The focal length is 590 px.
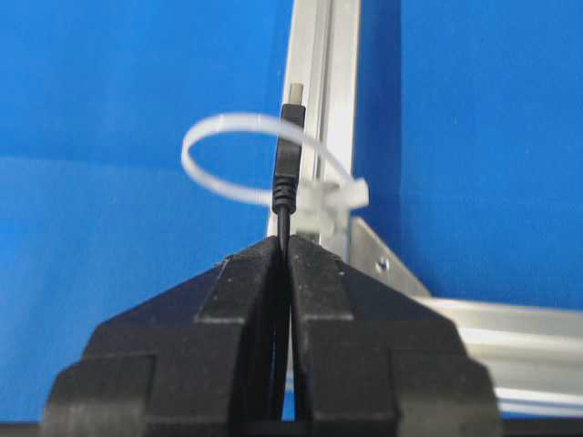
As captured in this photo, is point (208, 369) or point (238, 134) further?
point (238, 134)

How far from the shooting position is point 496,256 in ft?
0.774

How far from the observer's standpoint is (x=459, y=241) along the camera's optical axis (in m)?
0.239

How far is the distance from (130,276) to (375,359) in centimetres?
17.3

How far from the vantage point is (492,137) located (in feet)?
0.863

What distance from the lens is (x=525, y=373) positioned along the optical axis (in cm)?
18.6

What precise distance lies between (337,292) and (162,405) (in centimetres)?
4.2

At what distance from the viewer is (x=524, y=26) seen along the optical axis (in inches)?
11.55

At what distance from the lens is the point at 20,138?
0.855 ft

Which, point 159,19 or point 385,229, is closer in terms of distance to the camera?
point 385,229

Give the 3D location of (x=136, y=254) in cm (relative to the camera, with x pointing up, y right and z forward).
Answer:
(-1.1, -6.0, 23.5)

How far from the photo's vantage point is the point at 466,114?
0.881 ft

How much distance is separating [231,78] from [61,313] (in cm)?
12.9

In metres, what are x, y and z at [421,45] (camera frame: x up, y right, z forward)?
(0.088, 0.065, 0.288)

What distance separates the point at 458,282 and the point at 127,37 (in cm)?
19.3

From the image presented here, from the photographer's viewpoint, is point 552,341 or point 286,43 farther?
point 286,43

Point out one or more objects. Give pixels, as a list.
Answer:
- wire (286, 196)

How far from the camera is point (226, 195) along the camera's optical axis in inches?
9.67
